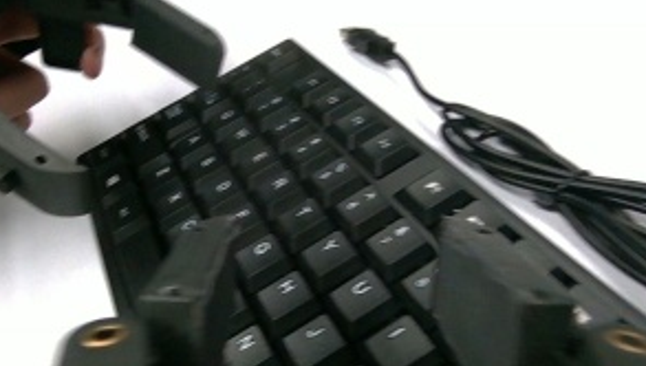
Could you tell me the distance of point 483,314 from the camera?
0.079 m

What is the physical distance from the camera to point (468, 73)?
0.769 feet

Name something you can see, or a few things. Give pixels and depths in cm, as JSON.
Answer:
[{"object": "keys", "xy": [318, 272], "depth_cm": 14.8}]

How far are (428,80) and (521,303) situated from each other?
0.181 metres

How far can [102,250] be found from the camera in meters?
0.185

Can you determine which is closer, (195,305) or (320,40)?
(195,305)

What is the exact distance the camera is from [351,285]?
0.142 metres

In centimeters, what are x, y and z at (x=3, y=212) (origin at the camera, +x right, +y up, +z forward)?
(-16.7, -1.5, 23.7)

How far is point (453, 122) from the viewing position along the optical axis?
19.8 cm

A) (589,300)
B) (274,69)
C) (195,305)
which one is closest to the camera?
(195,305)

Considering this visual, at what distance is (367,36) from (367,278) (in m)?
0.157

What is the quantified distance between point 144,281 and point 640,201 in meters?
0.165

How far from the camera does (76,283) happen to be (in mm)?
192

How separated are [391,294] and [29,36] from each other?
0.183 m

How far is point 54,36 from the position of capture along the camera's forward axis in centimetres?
19.4

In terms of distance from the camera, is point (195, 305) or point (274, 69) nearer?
point (195, 305)

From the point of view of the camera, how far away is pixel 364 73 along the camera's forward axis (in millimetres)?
251

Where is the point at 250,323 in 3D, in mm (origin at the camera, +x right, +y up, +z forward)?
(-22, -43, 143)
